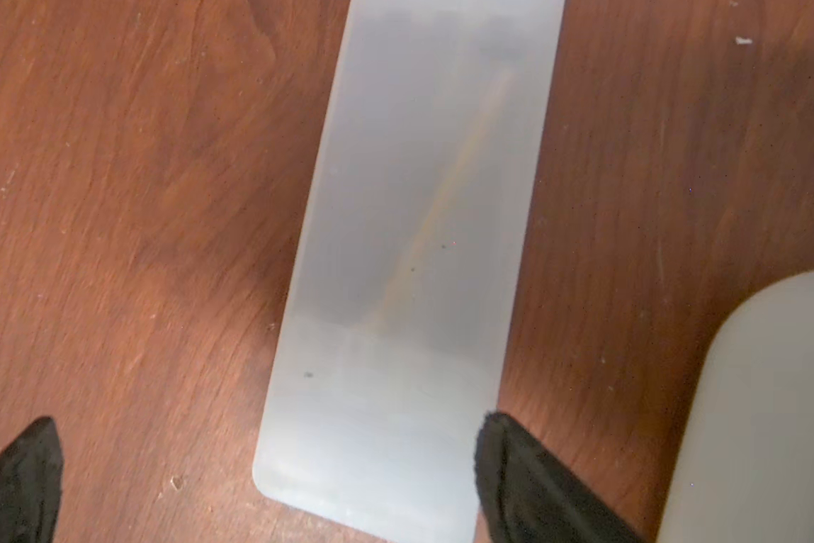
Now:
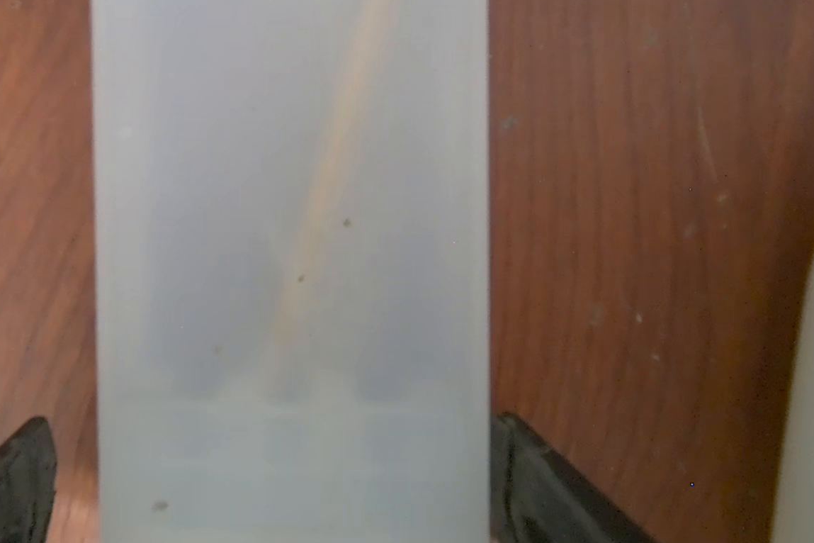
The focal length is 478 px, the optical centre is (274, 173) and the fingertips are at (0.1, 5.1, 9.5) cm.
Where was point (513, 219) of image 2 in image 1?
[535, 279]
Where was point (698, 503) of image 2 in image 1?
[624, 489]
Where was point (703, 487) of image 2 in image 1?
[630, 480]
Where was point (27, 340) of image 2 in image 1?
[218, 277]
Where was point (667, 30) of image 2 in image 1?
[646, 191]
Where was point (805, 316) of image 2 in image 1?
[703, 378]
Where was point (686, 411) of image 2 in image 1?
[624, 428]
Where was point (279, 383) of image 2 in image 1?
[388, 324]
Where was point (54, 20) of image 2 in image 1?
[280, 95]
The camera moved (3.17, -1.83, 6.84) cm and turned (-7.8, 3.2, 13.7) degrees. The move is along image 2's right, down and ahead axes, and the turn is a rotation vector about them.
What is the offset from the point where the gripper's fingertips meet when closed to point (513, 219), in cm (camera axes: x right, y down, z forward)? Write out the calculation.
Same point in image 1: (535, 279)
Lens distortion: small, but non-square pixels can throw off triangulation
Depth by eye ≈ 10.0 cm
Right of the camera = (x - centre x) × depth / focal length = (513 - 274) × 10.0 / 478 = 5.0 cm
Down from the camera = (y - centre y) × depth / focal length = (219 - 173) × 10.0 / 478 = 1.0 cm
Offset = (right, down, depth) - fingertips = (5.0, 1.0, 10.0) - (0.1, 5.1, 9.5) = (4.9, -4.1, 0.5) cm
If I closed now, would that point be between the fingertips? no
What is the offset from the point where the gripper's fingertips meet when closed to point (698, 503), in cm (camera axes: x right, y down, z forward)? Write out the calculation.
Same point in image 1: (624, 489)
Lens distortion: small
With the camera's turn undone = (624, 489) rotated by (7.8, -3.2, -13.7) degrees = (615, 316)
Disparity in y = 316 - 503 = -187 px
Pixels from centre = 316 - 173 = 143 px
Depth = (focal length × move down - pixels from centre × move ahead) / disparity = (478 × (-1.83) - 143 × 6.84) / (-187) = (-874.74 - 978.12) / (-187) = -1852.86 / (-187) = 9.9 cm
Right of the camera ≈ 8.8 cm
Down from the camera ≈ 6.4 cm
Offset = (right, down, depth) - fingertips = (8.8, 6.4, 9.9) - (0.1, 5.1, 9.5) = (8.7, 1.3, 0.4) cm
If I closed now, would that point be between the fingertips? no
